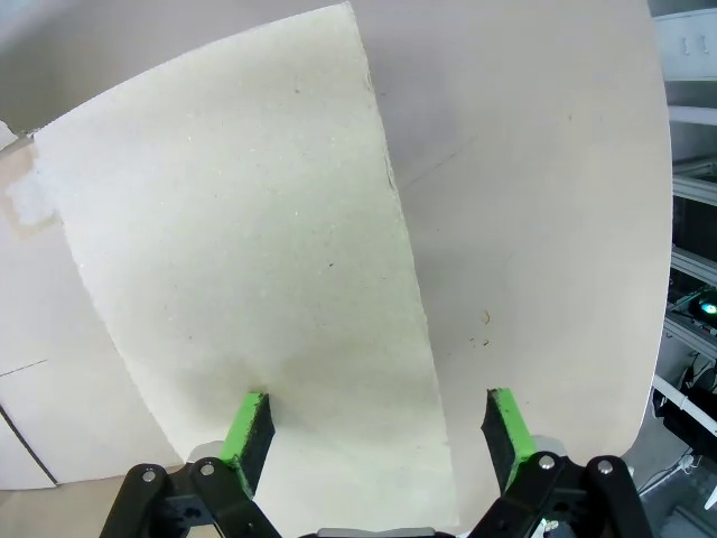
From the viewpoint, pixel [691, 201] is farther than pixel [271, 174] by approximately 0.96 m.
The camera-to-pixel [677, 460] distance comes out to 1.92 m.
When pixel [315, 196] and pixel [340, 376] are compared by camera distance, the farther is pixel [340, 376].
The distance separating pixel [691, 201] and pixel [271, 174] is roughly 1.52 m.
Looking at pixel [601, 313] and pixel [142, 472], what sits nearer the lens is pixel [142, 472].
